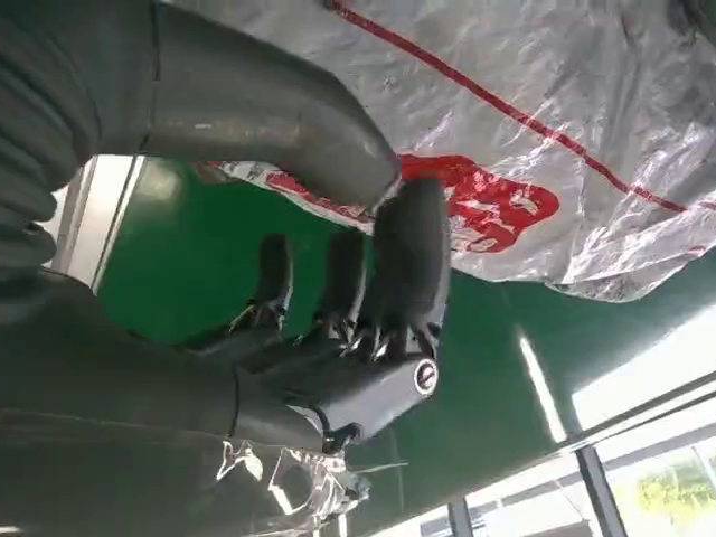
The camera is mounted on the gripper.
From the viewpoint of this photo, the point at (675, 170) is 22.9 centimeters away.
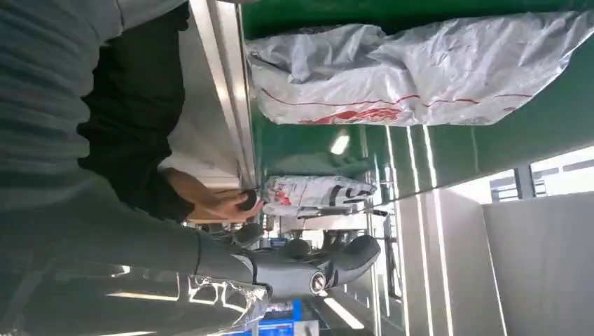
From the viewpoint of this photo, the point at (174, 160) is 105.4 centimeters away.
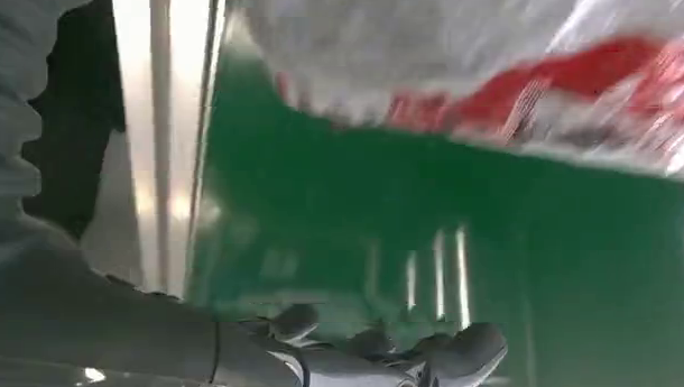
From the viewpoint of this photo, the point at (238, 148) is 31.7 centimeters away.
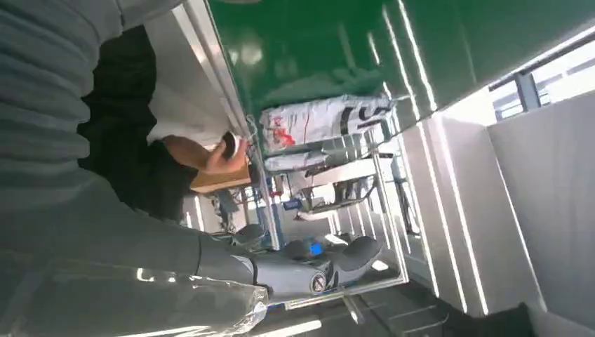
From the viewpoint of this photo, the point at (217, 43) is 44.7 centimeters away.
